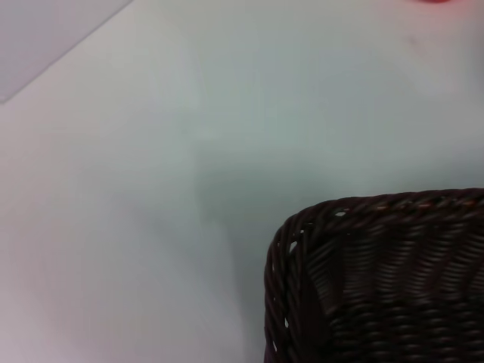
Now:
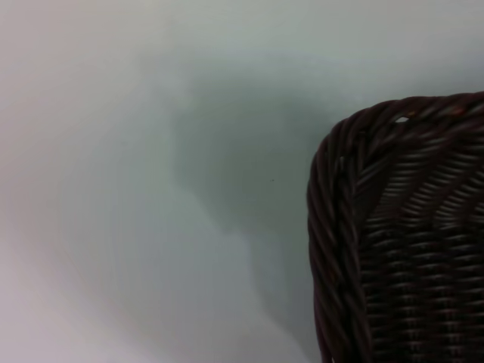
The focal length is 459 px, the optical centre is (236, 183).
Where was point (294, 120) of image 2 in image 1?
[304, 199]
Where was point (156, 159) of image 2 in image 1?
[186, 222]
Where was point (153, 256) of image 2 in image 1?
[175, 306]
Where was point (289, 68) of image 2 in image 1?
[302, 157]
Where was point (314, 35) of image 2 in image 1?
[323, 132]
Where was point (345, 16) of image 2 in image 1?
[350, 119]
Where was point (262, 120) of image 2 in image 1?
[277, 197]
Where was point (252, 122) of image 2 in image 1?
[269, 198]
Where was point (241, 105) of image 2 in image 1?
[260, 183]
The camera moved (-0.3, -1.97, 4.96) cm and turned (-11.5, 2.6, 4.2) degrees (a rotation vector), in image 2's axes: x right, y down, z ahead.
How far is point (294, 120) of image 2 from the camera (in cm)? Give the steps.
In image 1: (304, 199)
Lens distortion: small
With the camera's turn undone = (304, 199) rotated by (11.5, -2.6, -4.2) degrees = (281, 102)
Disparity in y = 102 - 120 = -18 px
Pixels from centre = 102 - 183 = -81 px
Depth = (focal length * move down - pixels from centre * move ahead) / disparity = (459 * (-1.97) - (-81) * 4.96) / (-18) = (-904.23 - (-401.76)) / (-18) = -502.47 / (-18) = 27.9 cm
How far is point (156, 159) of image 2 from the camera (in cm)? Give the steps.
In image 1: (186, 222)
Lens distortion: small
With the camera's turn undone = (186, 222) rotated by (11.5, -2.6, -4.2) degrees = (164, 134)
Disparity in y = 134 - 159 = -25 px
Pixels from centre = 134 - 183 = -49 px
Depth = (focal length * move down - pixels from centre * move ahead) / disparity = (459 * (-1.97) - (-49) * 4.96) / (-25) = (-904.23 - (-243.04)) / (-25) = -661.19 / (-25) = 26.4 cm
